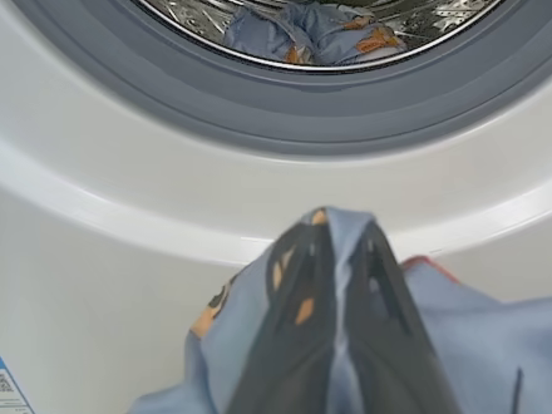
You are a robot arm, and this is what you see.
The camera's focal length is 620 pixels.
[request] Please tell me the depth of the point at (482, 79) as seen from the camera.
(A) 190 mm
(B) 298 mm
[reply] B
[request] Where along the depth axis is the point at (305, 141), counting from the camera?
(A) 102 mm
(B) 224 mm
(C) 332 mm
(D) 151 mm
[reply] C
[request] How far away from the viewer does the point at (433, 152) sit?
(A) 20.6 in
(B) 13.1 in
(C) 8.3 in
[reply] B
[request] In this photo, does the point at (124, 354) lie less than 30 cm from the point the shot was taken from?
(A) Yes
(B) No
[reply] B
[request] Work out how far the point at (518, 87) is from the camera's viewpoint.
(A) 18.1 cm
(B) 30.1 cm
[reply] B
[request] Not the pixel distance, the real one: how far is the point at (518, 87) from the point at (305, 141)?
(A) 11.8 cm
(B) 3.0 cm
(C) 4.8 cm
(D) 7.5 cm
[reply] A
